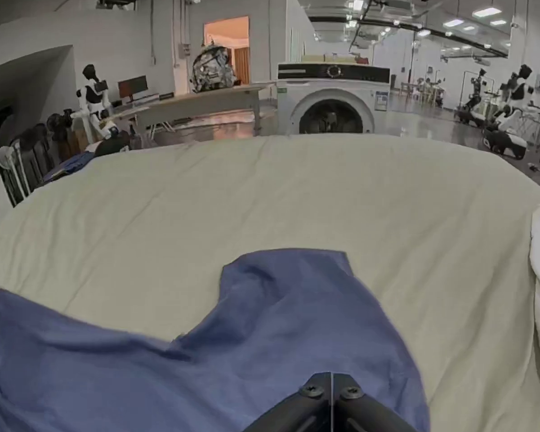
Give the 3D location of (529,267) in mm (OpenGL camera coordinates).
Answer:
(364, -56, -226)

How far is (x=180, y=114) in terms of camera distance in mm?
1328

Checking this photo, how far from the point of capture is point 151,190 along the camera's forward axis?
1.879ft

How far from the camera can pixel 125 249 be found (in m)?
0.383

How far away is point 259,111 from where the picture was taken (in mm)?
1383

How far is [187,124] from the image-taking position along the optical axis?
5.148 meters

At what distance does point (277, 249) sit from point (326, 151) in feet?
1.345

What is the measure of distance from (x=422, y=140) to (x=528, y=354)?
0.790m

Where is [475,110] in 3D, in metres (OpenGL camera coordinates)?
(4.665, 2.857, -4.508)

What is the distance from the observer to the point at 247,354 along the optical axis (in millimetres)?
208

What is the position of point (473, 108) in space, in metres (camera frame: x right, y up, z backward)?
(4.581, 2.907, -4.513)

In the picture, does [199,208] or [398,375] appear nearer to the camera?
[398,375]

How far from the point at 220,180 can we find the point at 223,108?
3.041 ft

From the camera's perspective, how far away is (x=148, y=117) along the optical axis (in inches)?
54.28

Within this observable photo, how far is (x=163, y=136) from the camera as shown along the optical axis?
462.0 centimetres

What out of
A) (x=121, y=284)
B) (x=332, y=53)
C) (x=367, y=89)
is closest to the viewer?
(x=121, y=284)

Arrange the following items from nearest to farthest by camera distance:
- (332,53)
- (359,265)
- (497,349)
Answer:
(497,349) < (359,265) < (332,53)

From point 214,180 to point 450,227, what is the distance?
1.524ft

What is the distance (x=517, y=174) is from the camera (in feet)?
1.749

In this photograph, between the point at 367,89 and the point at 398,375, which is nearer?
the point at 398,375

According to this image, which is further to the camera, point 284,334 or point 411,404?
point 284,334

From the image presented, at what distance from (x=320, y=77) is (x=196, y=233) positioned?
114.3 cm

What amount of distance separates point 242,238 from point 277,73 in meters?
1.180
